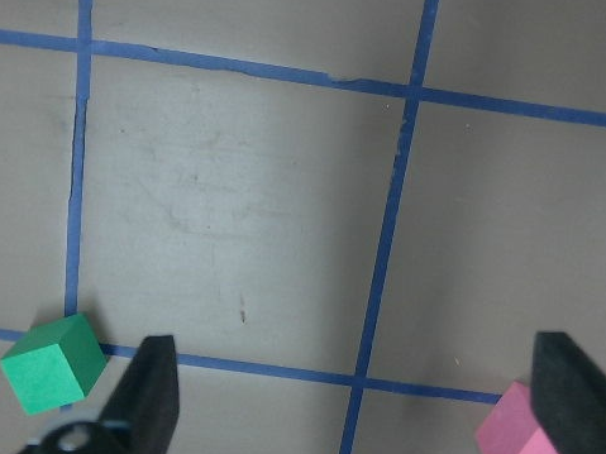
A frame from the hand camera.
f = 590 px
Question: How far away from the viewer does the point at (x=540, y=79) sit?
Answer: ~42.1 cm

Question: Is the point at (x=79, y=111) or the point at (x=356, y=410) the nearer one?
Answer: The point at (x=79, y=111)

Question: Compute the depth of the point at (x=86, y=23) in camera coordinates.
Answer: ~41.5 cm

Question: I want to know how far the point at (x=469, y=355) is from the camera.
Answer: ~48.5 cm

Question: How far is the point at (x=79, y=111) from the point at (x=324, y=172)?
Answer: ~18.6 cm

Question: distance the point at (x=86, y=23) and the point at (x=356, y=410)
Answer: ~36.7 cm

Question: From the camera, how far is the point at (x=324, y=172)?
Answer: ~44.3 cm

